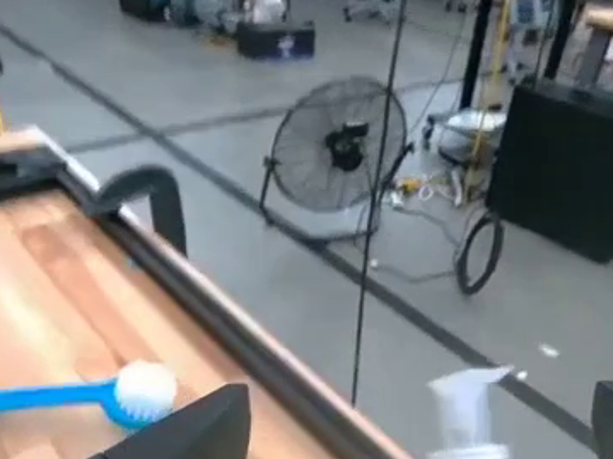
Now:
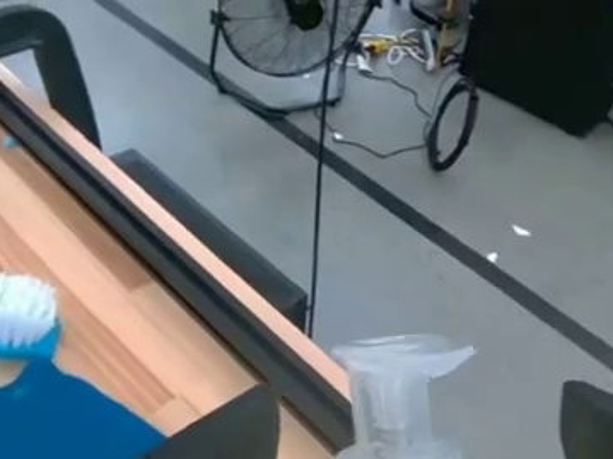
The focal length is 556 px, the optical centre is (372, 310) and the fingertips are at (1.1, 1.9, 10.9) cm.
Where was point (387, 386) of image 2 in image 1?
[460, 401]
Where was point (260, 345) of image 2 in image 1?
[334, 426]
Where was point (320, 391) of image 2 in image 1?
out of view
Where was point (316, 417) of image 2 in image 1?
out of view
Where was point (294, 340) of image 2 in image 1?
[364, 424]
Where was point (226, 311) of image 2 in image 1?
[305, 397]
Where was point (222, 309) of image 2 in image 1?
[302, 395]
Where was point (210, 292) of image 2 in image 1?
[292, 382]
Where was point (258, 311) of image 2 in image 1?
[331, 398]
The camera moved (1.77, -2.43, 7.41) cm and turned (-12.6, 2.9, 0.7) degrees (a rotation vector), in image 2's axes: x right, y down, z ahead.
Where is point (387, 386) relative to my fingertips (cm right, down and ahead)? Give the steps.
Match in image 1: (460, 401)
Lens distortion: small
Without the rotation = (460, 401) rotated by (12.6, -2.9, -0.7) degrees = (431, 277)
Shift in y = 277 - 386 = -109 px
Pixels from centre = 277 - 310 = -33 px
Depth = (focal length · move down - pixels from centre · move ahead) / shift = (556 · (-2.43) - (-33) · 7.41) / (-109) = (-1351.08 - (-244.53)) / (-109) = -1106.55 / (-109) = 10.2 cm
Right of the camera = (x - centre x) · depth / focal length = (387 - 372) · 10.2 / 556 = 0.3 cm
Down from the camera = (y - centre y) · depth / focal length = (386 - 310) · 10.2 / 556 = 1.4 cm
Offset = (right, down, depth) - fingertips = (0.3, 1.4, 10.2) - (1.1, 1.9, 10.9) = (-0.8, -0.5, -0.7) cm
Would the fingertips close on that exact spot? yes
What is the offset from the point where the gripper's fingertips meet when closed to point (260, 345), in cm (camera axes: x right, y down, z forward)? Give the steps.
Match in image 1: (334, 426)
Lens distortion: small
Without the rotation = (334, 426) rotated by (12.6, -2.9, -0.7) degrees = (307, 303)
Shift in x = 307 - 260 = 47 px
Pixels from centre = 307 - 372 = -65 px
Depth = (focal length · move right - pixels from centre · move ahead) / shift = (556 · 1.77 - (-65) · 7.41) / 47 = (984.12 - (-481.65)) / 47 = 1465.77 / 47 = 31.2 cm
Right of the camera = (x - centre x) · depth / focal length = (260 - 372) · 31.2 / 556 = -6.3 cm
Down from the camera = (y - centre y) · depth / focal length = (345 - 310) · 31.2 / 556 = 2.0 cm
Offset = (right, down, depth) - fingertips = (-6.3, 2.0, 31.2) - (1.1, 1.9, 10.9) = (-7.4, 0.1, 20.3) cm
Would the fingertips close on that exact spot? no
